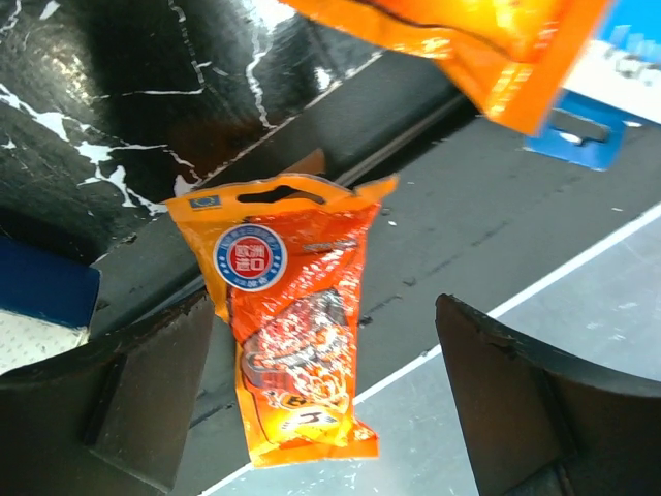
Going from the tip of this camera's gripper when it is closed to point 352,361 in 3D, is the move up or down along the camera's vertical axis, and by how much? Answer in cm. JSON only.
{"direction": "down", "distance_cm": 3.0}

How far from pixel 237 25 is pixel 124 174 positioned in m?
0.062

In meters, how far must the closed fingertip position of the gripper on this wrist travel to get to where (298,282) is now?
0.013

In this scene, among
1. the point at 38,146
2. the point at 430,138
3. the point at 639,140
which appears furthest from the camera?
the point at 639,140

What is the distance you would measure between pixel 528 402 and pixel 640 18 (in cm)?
12.4

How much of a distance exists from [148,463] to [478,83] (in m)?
0.127

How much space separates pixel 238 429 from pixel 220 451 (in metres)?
0.022

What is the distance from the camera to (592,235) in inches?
8.83

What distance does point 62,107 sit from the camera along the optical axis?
122 millimetres

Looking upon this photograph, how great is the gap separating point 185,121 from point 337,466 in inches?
10.34

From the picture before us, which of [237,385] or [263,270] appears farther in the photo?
[237,385]

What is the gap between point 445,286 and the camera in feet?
0.697

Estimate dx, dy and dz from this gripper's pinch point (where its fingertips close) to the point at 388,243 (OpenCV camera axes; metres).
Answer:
(0.028, -0.023, 0.037)

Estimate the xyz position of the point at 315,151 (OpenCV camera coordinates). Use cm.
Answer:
(-0.6, -3.9, 15.5)

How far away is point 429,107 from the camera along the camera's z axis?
159 millimetres

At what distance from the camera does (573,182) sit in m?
0.196

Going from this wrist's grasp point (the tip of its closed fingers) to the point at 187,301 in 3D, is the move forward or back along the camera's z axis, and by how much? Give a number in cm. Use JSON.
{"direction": "back", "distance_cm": 2.1}

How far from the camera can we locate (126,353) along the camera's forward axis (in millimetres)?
85

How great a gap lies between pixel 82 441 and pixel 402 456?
29.6 cm

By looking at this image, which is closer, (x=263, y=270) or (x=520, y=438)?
(x=520, y=438)

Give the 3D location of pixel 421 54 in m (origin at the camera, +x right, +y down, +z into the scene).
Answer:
(0.024, -0.052, 0.106)

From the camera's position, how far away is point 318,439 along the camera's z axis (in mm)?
216

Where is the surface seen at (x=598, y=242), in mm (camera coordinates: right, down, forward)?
(154, -5, 230)

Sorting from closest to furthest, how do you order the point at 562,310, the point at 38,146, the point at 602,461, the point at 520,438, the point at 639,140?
the point at 602,461 → the point at 520,438 → the point at 38,146 → the point at 639,140 → the point at 562,310

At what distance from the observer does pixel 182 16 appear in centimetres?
11.7

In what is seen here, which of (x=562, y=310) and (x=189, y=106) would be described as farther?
(x=562, y=310)

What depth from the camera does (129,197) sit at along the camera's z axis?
0.143m
